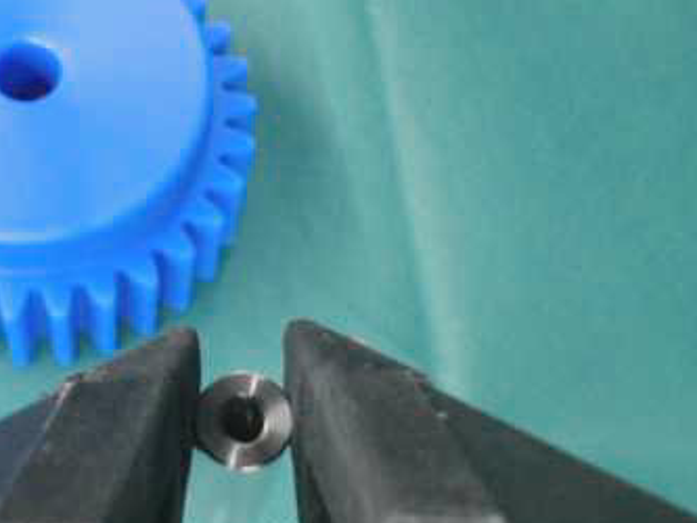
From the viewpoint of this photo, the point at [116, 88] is 22.7 centimeters away.
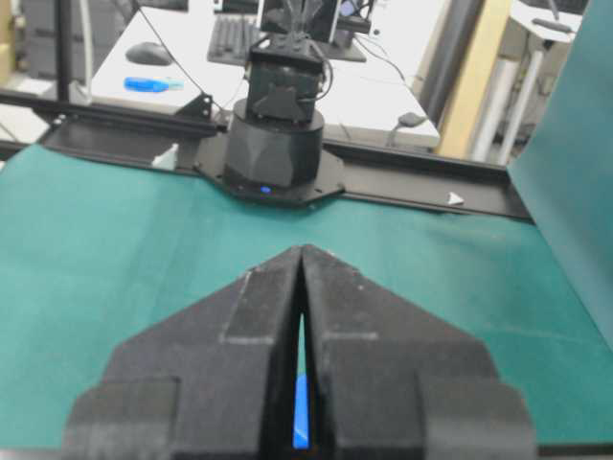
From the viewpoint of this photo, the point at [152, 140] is 89.8 centimeters away.
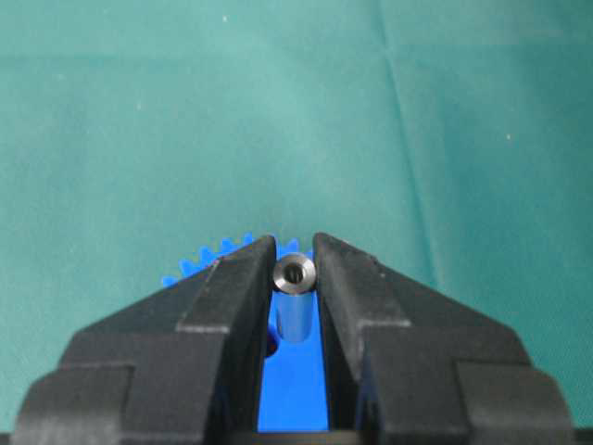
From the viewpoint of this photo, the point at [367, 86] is 29.2 centimeters away.
